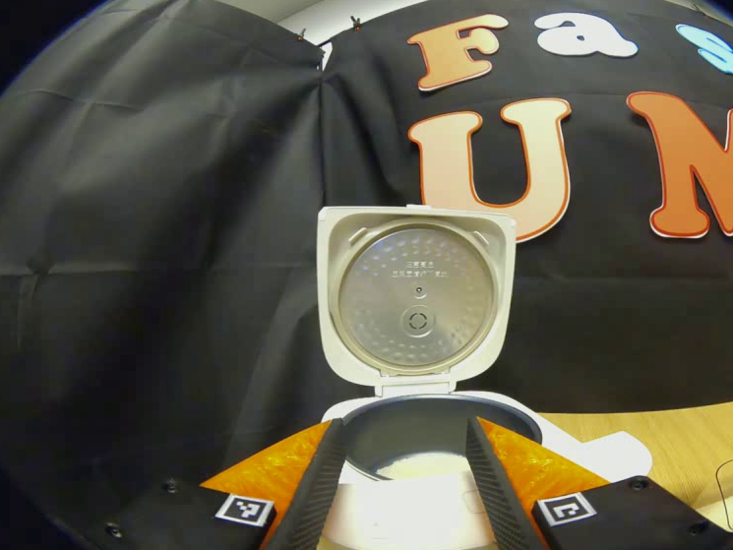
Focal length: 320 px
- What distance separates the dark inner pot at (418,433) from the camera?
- 36.1 cm
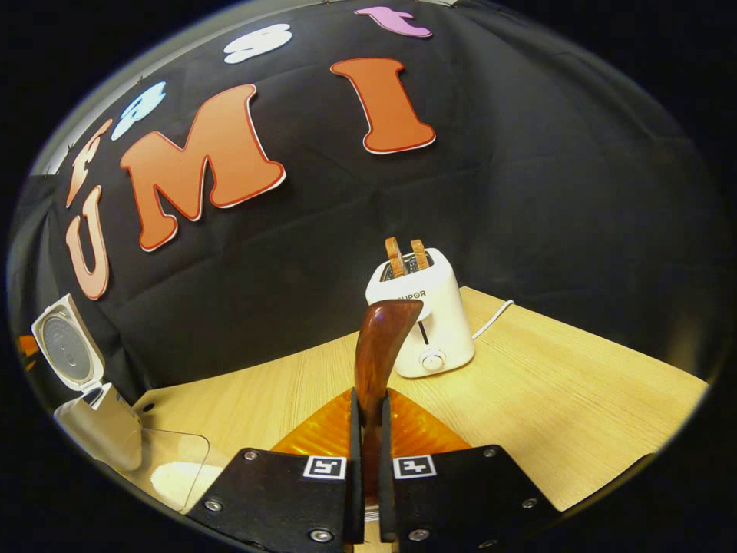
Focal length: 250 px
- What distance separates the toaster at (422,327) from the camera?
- 29.8 cm
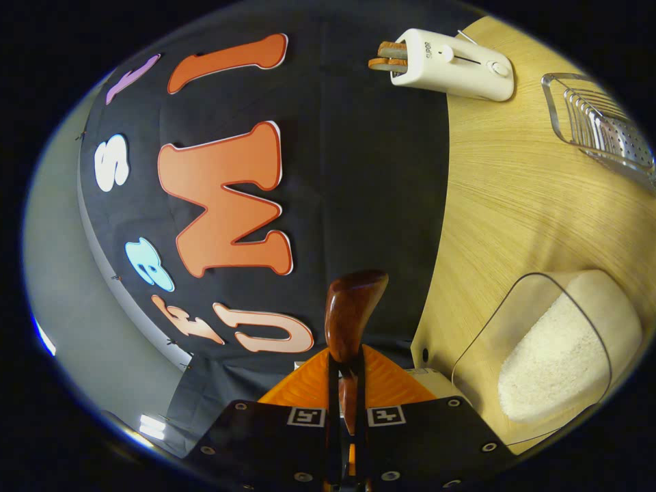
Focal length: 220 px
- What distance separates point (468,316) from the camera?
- 38.4 cm
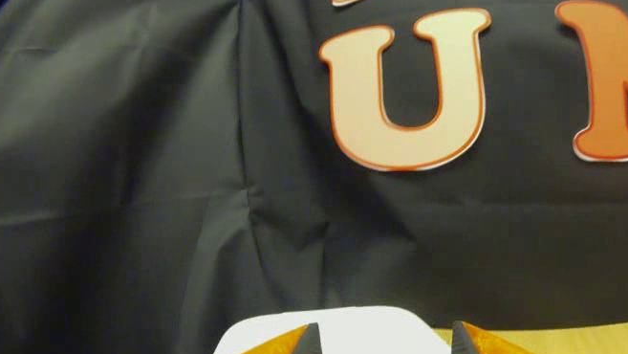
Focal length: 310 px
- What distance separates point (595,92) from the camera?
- 27.2 cm
